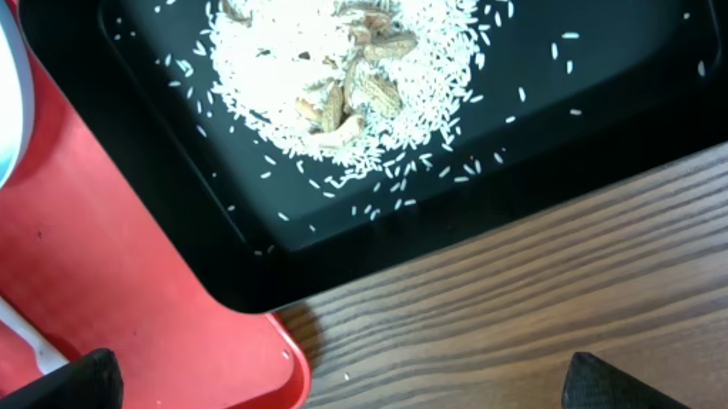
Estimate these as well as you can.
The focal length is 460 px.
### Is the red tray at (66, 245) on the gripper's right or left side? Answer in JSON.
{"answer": "left"}

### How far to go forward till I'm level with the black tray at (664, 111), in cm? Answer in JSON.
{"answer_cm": 13.1}

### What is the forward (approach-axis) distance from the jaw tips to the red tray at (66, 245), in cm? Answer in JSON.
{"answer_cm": 18.8}

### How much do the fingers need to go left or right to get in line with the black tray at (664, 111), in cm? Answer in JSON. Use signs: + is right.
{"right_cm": 14.3}

